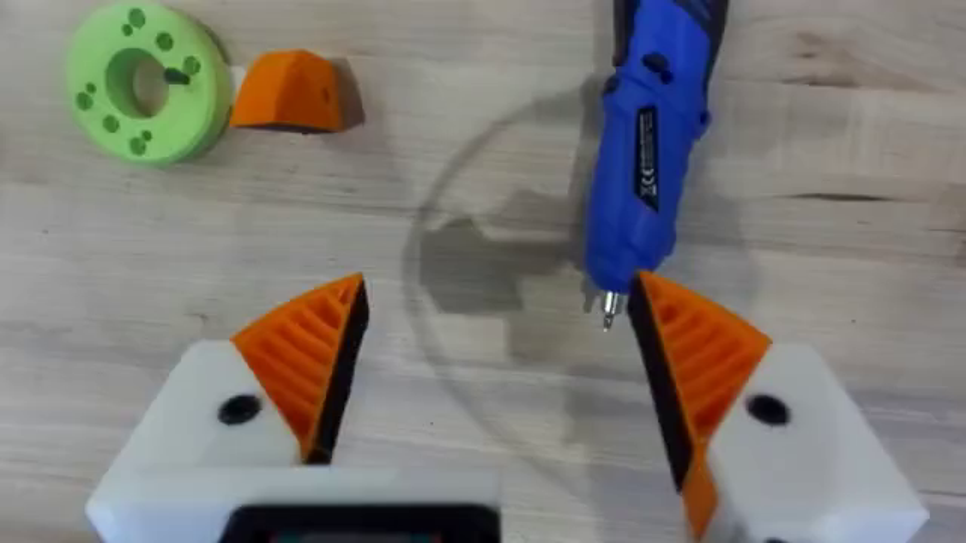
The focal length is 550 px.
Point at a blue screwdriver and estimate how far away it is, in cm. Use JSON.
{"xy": [669, 30], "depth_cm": 26.3}
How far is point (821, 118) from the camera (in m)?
0.300
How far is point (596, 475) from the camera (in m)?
0.351
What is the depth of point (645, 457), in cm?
34.5
